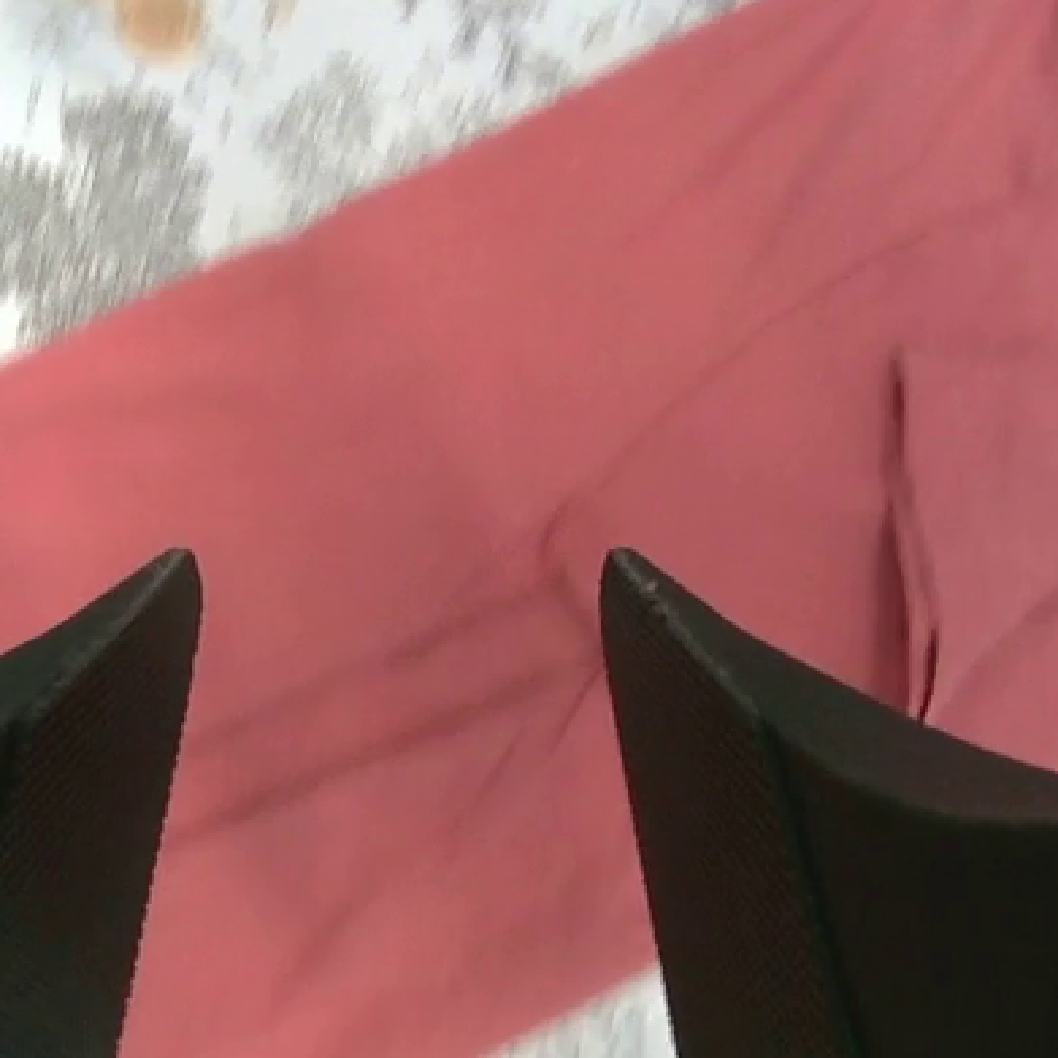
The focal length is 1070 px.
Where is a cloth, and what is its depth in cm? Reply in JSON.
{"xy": [848, 290], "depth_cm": 33.3}
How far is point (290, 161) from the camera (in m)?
0.36
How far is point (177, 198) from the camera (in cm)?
35.8
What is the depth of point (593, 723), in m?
0.32
